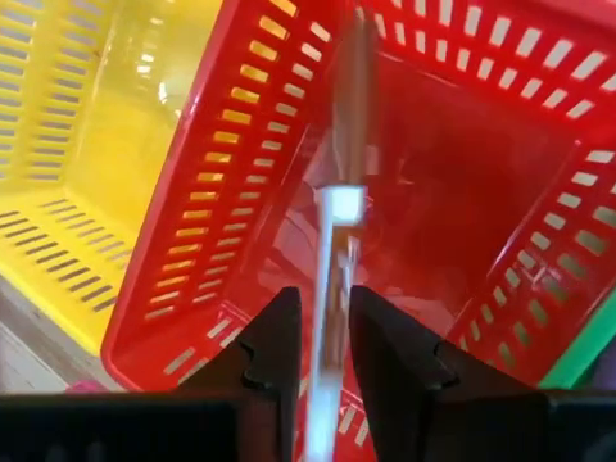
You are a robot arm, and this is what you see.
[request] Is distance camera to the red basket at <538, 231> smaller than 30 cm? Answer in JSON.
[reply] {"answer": true}
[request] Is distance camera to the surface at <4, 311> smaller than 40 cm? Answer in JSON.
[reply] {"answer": true}
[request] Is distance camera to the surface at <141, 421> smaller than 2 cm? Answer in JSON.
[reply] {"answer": false}
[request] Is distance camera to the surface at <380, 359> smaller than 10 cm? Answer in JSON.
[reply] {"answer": true}
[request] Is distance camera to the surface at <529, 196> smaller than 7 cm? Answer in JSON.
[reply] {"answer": false}
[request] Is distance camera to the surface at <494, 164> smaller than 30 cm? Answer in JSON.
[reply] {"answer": true}
